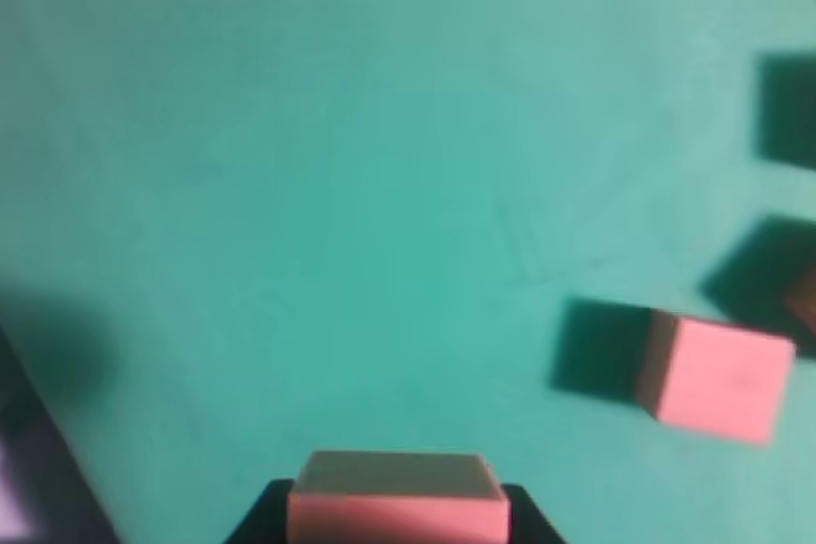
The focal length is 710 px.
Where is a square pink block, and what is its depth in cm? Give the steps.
Pixel: (716, 378)
Endpoints: (702, 430), (726, 325)
Span in pixels = √((726 - 702)² + (430 - 325)²) = 108 px
Real span ≈ 3.0 cm
Depth = focal length · real span / span in pixels = 710 · 3.0 / 108 = 19.7 cm
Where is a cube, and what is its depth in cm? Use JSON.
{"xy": [398, 538], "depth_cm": 9.5}
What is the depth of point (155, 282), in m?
0.244
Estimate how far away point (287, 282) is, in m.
0.239
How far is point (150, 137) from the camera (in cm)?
23.9
